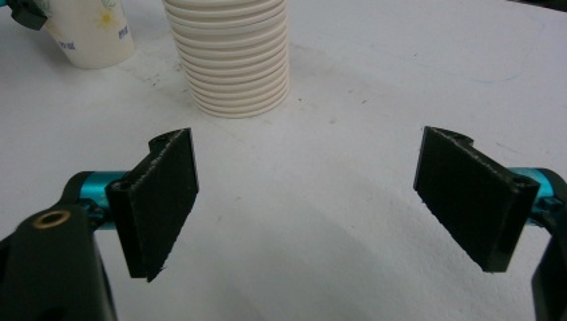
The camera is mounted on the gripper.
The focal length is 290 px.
The surface at (306,141) or the surface at (364,63): which one is nearer the camera? Return JSON.
Answer: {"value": "surface at (306,141)"}
Please tell me whether the surface at (425,256) or the surface at (209,162) is farther from the camera. Return JSON.
Answer: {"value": "surface at (209,162)"}
How far is the surface at (320,46) from me, looking through this camera in m? Return JSON.
Answer: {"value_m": 0.26}
How far into the scene is the surface at (393,59), counting from the camera in m? Return JSON.
Answer: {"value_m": 0.25}
Can you tell how far the surface at (36,226) is from the camera in m? Return JSON.
Answer: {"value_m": 0.06}
